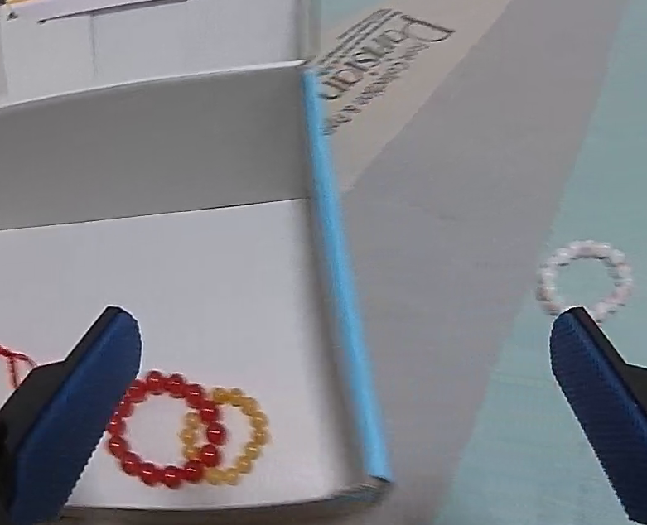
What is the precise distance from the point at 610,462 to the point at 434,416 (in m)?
0.21

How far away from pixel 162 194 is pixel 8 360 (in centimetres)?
17.1

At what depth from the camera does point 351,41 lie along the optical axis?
519mm

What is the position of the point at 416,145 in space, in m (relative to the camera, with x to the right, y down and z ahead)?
(0.078, -0.097, 0.414)

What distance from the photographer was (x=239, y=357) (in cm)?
31.2

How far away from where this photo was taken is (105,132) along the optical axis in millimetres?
304

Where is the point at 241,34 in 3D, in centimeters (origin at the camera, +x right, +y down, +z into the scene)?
(-8.6, -22.9, 47.7)

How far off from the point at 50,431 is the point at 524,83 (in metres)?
0.51

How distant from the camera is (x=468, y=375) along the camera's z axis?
29.7cm

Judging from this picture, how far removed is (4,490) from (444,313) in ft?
0.95

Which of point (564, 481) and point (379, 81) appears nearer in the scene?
point (564, 481)

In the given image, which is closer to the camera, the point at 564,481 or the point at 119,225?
the point at 564,481

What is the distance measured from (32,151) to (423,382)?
29.8 centimetres

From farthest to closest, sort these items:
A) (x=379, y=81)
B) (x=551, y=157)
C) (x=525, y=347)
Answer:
(x=379, y=81) → (x=551, y=157) → (x=525, y=347)

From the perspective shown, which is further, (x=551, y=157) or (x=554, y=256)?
(x=551, y=157)

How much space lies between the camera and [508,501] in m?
0.25

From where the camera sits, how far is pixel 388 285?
338 millimetres

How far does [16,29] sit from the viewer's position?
0.45 m

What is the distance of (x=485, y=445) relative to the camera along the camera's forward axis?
0.27 m

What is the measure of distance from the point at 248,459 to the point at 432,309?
0.15 m

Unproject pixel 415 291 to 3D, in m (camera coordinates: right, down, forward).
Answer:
(0.060, 0.020, 0.334)

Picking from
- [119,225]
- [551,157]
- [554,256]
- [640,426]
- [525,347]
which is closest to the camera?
[640,426]

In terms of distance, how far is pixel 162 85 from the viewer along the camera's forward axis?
0.922 feet
